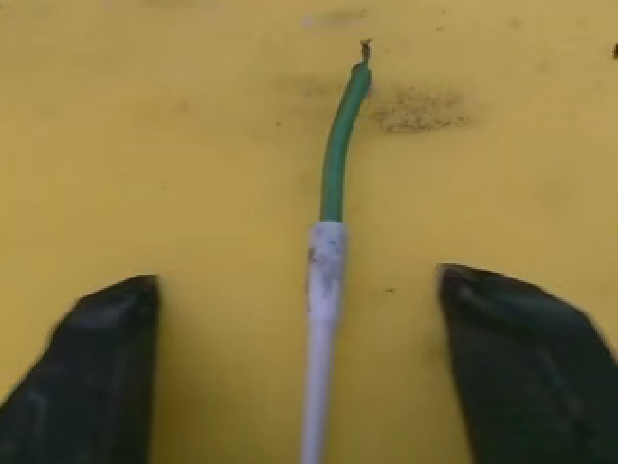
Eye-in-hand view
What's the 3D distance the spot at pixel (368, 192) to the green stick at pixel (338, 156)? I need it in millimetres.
Around 8mm.
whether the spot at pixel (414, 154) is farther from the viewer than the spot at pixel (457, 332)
Yes.
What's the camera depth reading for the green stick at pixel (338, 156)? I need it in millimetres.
Around 111mm.
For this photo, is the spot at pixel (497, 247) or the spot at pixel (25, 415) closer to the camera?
The spot at pixel (25, 415).
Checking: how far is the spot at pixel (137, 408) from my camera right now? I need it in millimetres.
Around 79mm.
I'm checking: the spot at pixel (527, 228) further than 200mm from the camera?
No.
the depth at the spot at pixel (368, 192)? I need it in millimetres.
Around 115mm.
